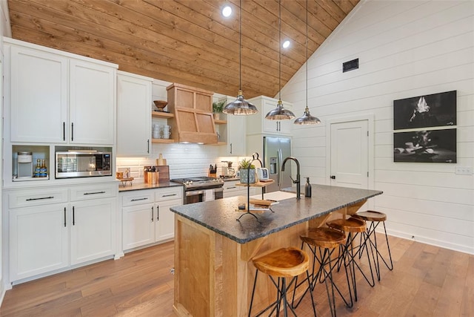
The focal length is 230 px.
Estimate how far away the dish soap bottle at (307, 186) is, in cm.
249.6
